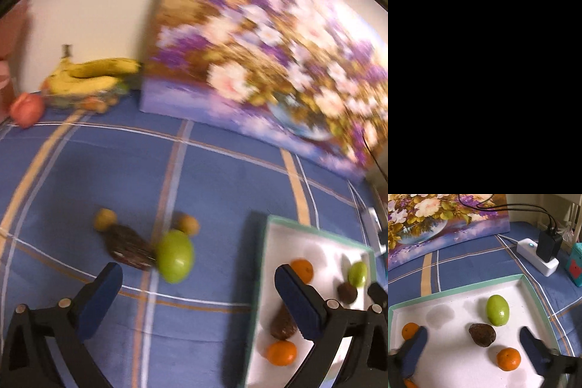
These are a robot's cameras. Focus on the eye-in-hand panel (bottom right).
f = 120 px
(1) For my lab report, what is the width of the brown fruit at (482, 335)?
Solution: My estimate is 34 mm.
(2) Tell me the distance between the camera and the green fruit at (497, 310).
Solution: The depth is 170 mm.
